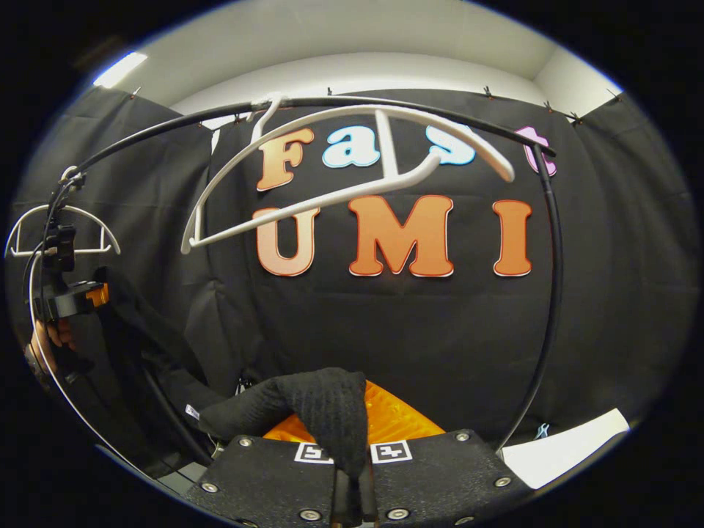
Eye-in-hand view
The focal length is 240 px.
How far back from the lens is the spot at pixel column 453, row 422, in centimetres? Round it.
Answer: 66
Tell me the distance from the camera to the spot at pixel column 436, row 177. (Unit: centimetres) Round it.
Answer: 81
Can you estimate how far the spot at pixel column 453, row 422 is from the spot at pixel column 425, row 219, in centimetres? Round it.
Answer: 92
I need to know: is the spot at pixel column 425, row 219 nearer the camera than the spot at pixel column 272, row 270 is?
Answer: yes
